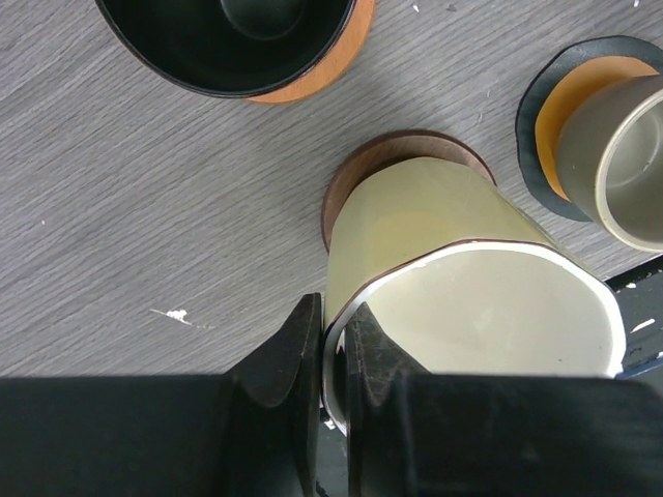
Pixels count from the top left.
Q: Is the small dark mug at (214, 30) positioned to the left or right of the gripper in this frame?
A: left
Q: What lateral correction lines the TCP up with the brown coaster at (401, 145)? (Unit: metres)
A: right 0.033m
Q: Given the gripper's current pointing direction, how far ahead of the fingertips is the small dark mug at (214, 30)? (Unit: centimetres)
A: roughly 8.7cm
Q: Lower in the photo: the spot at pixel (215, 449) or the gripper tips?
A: the spot at pixel (215, 449)
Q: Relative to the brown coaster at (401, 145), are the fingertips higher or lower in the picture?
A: lower
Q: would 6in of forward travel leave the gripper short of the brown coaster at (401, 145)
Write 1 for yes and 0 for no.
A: 0
